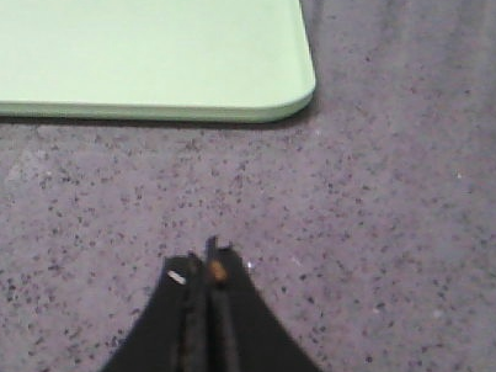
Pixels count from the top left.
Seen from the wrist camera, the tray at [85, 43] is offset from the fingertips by 7.9 cm to the left.
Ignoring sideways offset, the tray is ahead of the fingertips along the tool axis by 31.6 cm.
